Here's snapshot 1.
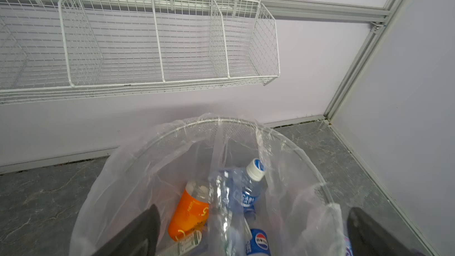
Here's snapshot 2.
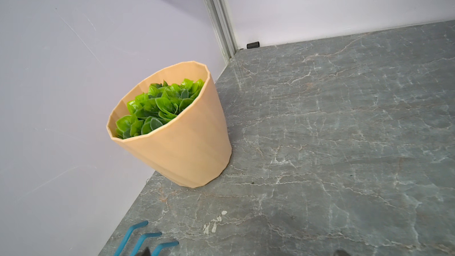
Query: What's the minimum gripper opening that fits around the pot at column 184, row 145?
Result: ~163 millimetres
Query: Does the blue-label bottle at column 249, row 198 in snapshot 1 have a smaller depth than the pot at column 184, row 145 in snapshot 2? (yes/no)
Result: No
